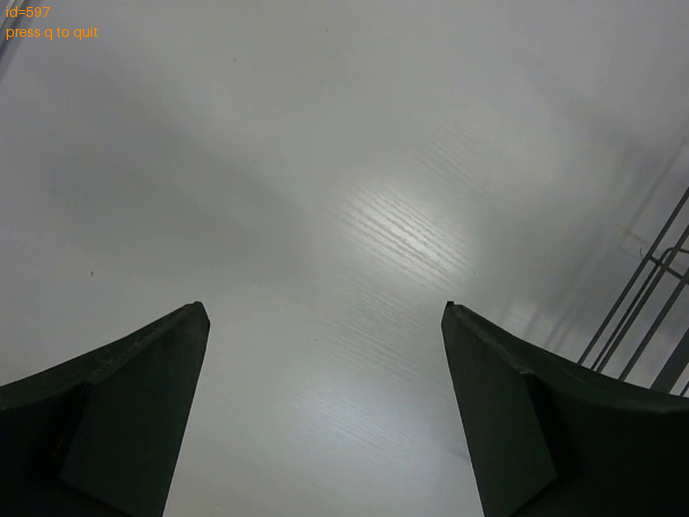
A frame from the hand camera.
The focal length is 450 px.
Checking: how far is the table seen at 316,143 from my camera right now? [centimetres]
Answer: 31.3
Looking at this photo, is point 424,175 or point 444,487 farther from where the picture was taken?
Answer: point 444,487
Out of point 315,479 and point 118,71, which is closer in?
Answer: point 118,71
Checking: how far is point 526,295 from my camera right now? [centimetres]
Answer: 35.5
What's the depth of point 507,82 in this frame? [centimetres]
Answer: 32.2
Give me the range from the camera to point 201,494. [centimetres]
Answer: 35.0
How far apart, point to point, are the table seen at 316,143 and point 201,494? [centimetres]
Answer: 28.6
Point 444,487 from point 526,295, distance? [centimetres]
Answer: 17.8
